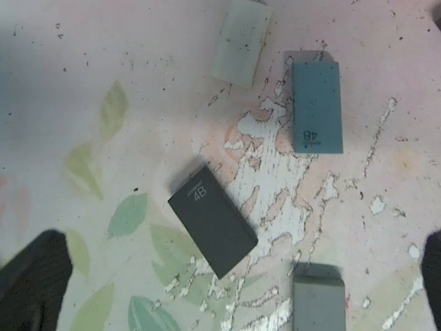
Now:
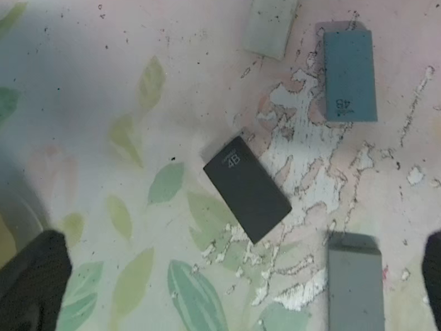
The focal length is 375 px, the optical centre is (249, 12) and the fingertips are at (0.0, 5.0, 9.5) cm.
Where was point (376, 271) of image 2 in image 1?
[340, 301]
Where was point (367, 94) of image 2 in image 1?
[333, 126]
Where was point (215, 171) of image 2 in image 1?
[180, 203]
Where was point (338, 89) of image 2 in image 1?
[306, 120]
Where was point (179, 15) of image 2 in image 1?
[144, 38]
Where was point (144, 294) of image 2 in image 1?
out of view
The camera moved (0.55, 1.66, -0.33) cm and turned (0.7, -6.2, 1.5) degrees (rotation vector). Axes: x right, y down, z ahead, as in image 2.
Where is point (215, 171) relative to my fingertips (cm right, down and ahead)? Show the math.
In image 1: (180, 203)
Lens distortion: small
Corrected for the turn = (180, 203) rotated by (-0.7, 6.2, -1.5) degrees = (226, 207)
Disparity in y = 207 - 171 = 36 px
Pixels from centre = 207 - 12 = 195 px
Depth = (focal length * move down - pixels from centre * move ahead) / disparity = (375 * 1.66 - 195 * (-0.33)) / 36 = (622.5 - (-64.35)) / 36 = 686.85 / 36 = 19.1 cm
Right of the camera ~ -1.7 cm
Down from the camera ~ 7.5 cm
Offset = (right, down, depth) - fingertips = (-1.7, 7.5, 19.1) - (0.0, 5.0, 9.5) = (-1.7, 2.5, 9.6) cm
Is that point where the fingertips would close? no
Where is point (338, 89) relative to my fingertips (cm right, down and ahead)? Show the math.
In image 1: (306, 120)
Lens distortion: small
Corrected for the turn = (306, 120) rotated by (-0.7, 6.2, -1.5) degrees = (352, 125)
Disparity in y = 125 - 89 = 36 px
Pixels from centre = 125 - 12 = 113 px
Depth = (focal length * move down - pixels from centre * move ahead) / disparity = (375 * 1.66 - 113 * (-0.33)) / 36 = (622.5 - (-37.29)) / 36 = 659.79 / 36 = 18.3 cm
Right of the camera ~ 4.3 cm
Down from the camera ~ 3.5 cm
Offset = (right, down, depth) - fingertips = (4.3, 3.5, 18.3) - (0.0, 5.0, 9.5) = (4.3, -1.5, 8.8) cm
Is that point where the fingertips would close? no
